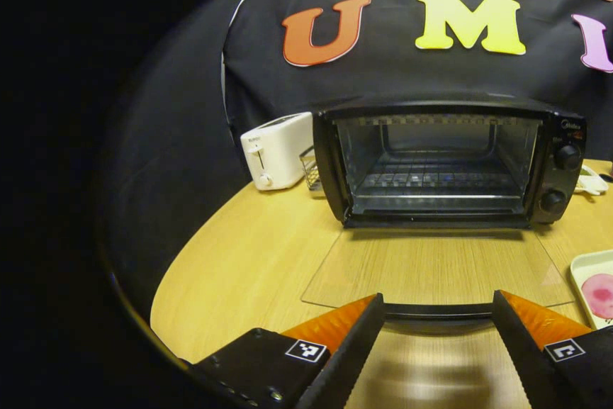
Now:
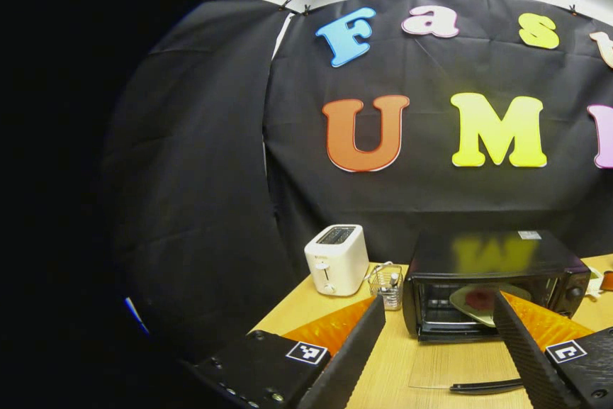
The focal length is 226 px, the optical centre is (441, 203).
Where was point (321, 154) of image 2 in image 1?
[277, 57]
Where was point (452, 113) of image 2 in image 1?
[417, 6]
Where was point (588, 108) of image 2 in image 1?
[572, 15]
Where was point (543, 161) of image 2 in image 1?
[521, 50]
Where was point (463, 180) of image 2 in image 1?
[428, 64]
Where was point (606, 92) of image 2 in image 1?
[593, 10]
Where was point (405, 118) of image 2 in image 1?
[365, 13]
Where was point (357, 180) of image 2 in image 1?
[311, 73]
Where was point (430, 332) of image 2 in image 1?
[362, 216]
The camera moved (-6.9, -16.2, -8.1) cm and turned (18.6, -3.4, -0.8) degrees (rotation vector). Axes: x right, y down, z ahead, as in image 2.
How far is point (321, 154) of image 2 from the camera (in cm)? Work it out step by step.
Match in image 1: (277, 57)
Lens distortion: too large to triangulate
Estimated depth: about 66.2 cm
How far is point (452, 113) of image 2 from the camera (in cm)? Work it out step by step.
Match in image 1: (417, 6)
Lens distortion: too large to triangulate
Estimated depth: about 66.3 cm
